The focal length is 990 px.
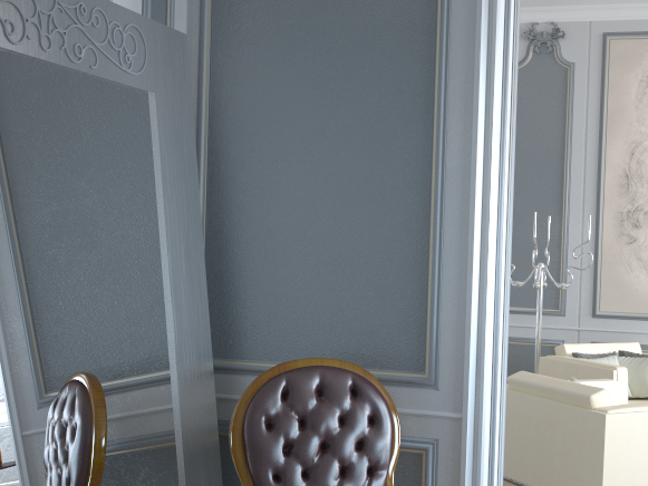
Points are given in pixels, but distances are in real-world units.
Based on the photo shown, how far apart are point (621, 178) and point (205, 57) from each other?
3797 mm

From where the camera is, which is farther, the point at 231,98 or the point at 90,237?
the point at 231,98

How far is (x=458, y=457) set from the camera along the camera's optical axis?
2.90m

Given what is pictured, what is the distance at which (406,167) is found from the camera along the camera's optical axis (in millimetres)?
2967

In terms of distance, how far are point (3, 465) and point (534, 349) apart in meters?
4.71

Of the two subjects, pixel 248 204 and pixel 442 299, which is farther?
pixel 248 204

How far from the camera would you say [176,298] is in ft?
9.59

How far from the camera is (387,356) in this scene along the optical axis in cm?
298

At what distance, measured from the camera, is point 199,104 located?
3.21 metres

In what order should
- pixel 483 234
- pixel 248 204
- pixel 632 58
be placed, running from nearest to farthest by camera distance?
pixel 483 234 < pixel 248 204 < pixel 632 58

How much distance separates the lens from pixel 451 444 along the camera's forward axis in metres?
2.90

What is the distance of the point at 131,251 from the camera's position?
2746 millimetres

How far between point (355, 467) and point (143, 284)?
78 cm

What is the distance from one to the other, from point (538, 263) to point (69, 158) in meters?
3.90

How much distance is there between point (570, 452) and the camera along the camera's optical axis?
388cm

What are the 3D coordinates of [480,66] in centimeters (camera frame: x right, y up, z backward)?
(46, 52, -288)

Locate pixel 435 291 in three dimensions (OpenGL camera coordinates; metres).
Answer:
(0.33, -0.14, -2.92)

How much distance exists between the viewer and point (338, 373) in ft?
9.30

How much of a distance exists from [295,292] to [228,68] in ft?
2.43

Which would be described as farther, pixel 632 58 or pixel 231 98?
pixel 632 58

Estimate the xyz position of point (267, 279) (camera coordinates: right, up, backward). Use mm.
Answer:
(-176, -114, -3128)

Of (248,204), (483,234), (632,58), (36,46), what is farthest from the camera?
(632,58)

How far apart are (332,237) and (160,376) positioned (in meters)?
0.66
